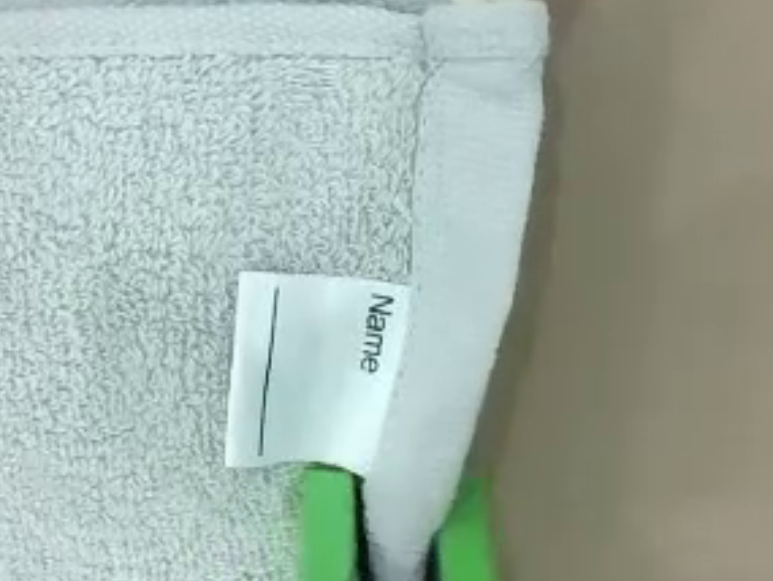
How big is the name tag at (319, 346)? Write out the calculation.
Physical span ~ 3.0 cm
Endpoints: (309, 466), (325, 279)
Apparent span = sqrt((325 - 309)**2 + (466 - 279)**2) = 188 px
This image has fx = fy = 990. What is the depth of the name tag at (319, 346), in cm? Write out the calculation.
Depth = focal length * physical span / apparent span = 990 * 3.0 / 188 = 15.8 cm
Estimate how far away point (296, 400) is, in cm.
14.9
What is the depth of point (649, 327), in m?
0.151
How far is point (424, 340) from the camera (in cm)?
14.1
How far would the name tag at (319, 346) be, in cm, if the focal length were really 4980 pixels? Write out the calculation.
Depth = focal length * physical span / apparent span = 4980 * 3.0 / 188 = 79.5 cm
